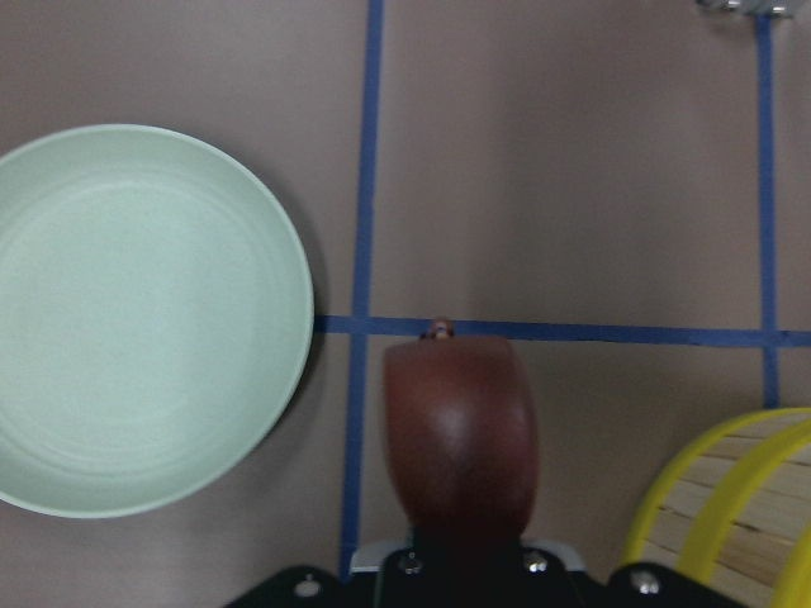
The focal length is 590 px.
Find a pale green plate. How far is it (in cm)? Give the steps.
Position in the image: (156, 288)
Opposite edges: (156, 128), (156, 506)
Size in pixels = 506 - 128 = 378 px
Actual size ≈ 19.2 cm
Depth = focal length * actual size / size in pixels = 590 * 19.2 / 378 = 30.0 cm
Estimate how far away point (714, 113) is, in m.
0.36
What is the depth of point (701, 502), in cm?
28.5
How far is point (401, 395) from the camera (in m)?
0.14
